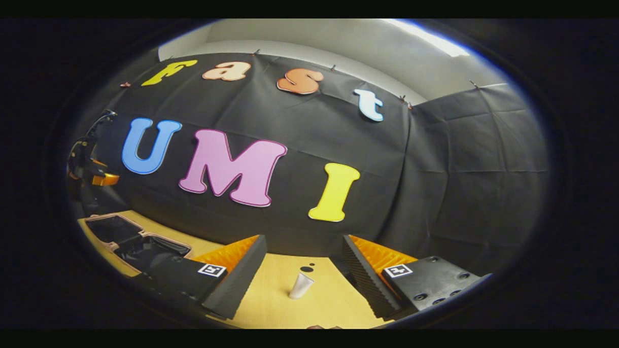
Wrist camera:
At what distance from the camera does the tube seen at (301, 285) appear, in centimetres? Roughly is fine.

31 centimetres

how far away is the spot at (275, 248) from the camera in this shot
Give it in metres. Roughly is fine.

0.58 metres

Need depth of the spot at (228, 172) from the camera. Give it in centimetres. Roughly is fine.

49 centimetres

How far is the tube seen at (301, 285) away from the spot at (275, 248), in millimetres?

299 millimetres

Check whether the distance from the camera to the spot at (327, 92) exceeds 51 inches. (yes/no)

no

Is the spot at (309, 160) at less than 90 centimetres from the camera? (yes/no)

yes

